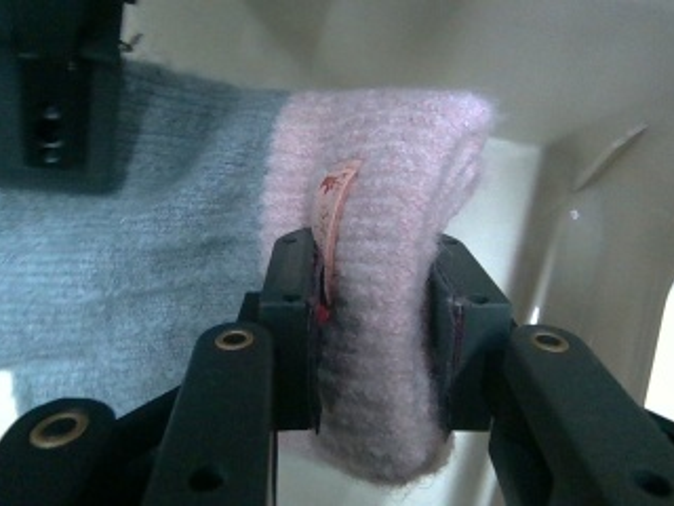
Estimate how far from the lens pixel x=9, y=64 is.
around 8 cm
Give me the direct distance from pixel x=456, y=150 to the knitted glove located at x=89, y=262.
around 9 cm
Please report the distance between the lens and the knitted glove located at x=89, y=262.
around 10 cm
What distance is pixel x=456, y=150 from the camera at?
around 10 cm
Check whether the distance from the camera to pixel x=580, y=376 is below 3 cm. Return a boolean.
false
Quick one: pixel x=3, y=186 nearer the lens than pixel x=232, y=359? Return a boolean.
false
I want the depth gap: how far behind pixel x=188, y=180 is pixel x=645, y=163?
around 2 cm
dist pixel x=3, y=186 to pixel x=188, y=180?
around 4 cm
